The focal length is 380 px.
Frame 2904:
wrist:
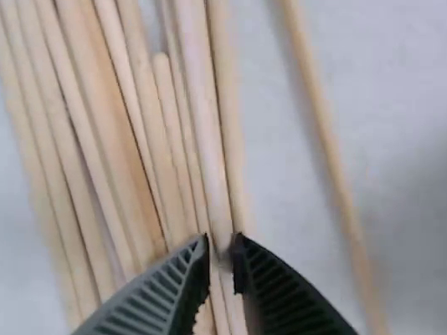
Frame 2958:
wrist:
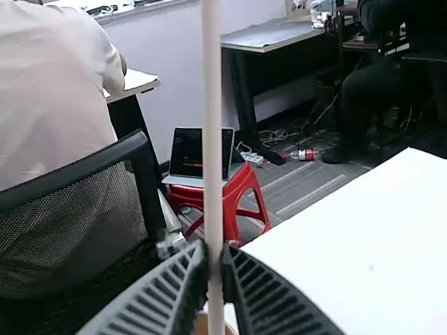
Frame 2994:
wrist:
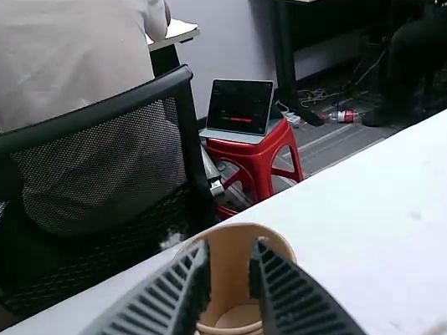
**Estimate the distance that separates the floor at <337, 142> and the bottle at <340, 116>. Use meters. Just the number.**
0.228

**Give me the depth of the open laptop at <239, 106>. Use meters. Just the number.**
1.213

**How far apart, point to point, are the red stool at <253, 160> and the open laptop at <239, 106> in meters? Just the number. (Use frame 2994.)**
0.185

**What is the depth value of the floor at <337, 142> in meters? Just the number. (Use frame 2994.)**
1.860

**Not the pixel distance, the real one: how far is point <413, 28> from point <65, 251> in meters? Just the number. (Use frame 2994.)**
1.589

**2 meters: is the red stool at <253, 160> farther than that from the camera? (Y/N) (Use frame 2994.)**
N.

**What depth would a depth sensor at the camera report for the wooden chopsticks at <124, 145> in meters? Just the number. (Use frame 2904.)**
0.142

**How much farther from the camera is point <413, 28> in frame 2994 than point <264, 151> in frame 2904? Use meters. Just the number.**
1.469

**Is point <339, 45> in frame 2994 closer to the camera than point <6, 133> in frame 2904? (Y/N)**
N.

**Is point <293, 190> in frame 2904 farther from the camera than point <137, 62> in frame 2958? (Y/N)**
N.

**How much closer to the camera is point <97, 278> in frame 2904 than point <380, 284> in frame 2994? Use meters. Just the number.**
0.246

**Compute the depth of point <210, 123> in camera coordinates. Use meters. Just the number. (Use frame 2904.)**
0.135

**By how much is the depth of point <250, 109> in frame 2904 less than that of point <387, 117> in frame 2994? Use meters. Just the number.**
1.752

